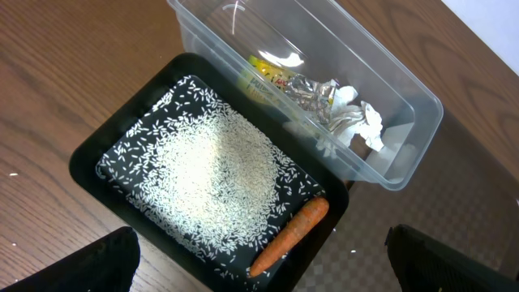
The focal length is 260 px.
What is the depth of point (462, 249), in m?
0.401
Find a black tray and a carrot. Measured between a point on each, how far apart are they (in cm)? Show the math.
Black tray: at (188, 64), depth: about 32.0 cm
Carrot: at (310, 214), depth: about 32.1 cm
Difference in the image plane: about 23.6 cm
Depth difference = 32.1 - 32.0 = 0.1 cm
Total distance = sqrt(difference in the image plane^2 + depth difference^2) = sqrt(23.6^2 + 0.1^2) = 23.6 cm
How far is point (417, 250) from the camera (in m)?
0.079
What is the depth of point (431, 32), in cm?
45.8
